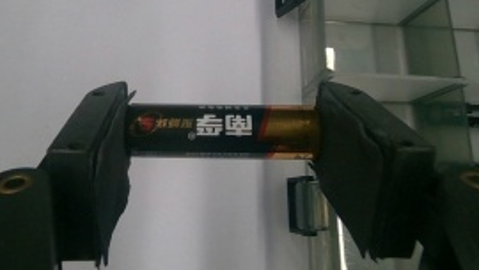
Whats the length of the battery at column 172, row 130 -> 42 millimeters
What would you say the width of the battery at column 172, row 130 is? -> 11 millimeters
